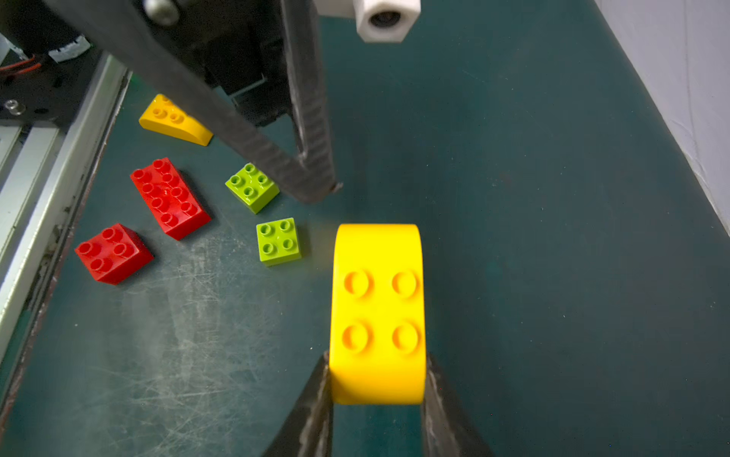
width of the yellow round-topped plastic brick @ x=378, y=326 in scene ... 3.1 cm
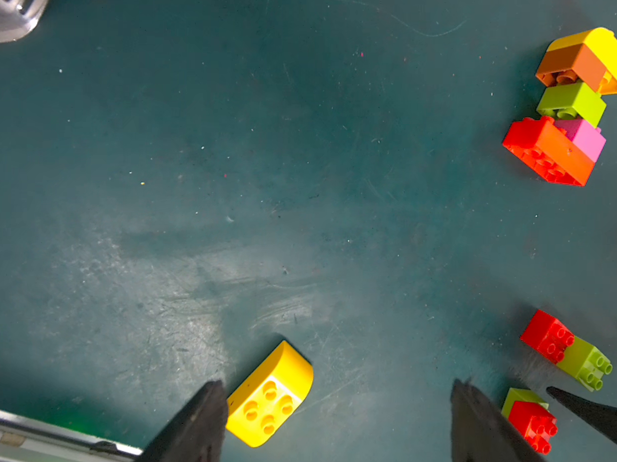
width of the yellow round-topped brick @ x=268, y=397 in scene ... 3.6 cm
